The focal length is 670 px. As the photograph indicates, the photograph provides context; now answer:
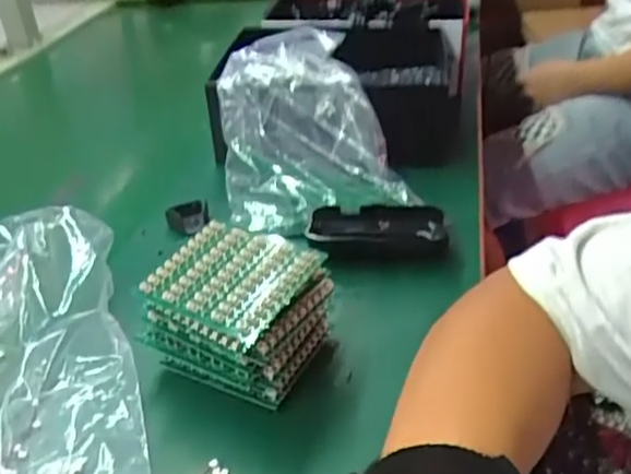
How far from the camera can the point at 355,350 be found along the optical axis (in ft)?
1.487

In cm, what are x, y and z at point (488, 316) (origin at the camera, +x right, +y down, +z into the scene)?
(9.0, 4.1, 34.6)

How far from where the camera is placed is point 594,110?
1.100 metres

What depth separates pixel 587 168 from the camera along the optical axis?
3.651 ft

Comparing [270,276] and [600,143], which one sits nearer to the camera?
[270,276]

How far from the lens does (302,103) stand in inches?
24.41

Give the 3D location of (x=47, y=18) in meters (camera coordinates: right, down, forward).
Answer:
(-0.853, -0.696, 2.126)

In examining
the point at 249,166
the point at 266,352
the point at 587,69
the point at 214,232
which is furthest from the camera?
the point at 587,69

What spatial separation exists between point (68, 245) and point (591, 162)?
2.962ft

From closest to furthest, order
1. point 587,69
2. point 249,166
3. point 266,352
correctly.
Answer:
point 266,352 → point 249,166 → point 587,69

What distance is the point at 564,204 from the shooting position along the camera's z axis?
1.144 metres

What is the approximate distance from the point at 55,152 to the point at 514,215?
0.776 meters

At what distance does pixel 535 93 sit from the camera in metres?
1.181

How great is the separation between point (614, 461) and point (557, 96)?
64.5 cm

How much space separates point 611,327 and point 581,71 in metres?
1.011

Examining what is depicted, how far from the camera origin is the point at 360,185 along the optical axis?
58.8cm

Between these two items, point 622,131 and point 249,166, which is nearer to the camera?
point 249,166

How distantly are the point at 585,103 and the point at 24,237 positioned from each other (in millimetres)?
963

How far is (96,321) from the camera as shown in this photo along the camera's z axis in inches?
18.71

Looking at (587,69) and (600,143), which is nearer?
(600,143)

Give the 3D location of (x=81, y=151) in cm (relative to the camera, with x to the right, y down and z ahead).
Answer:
(-38.0, -13.9, 108.4)

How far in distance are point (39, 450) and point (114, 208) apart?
2.572 feet

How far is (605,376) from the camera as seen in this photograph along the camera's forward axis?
32.9 centimetres
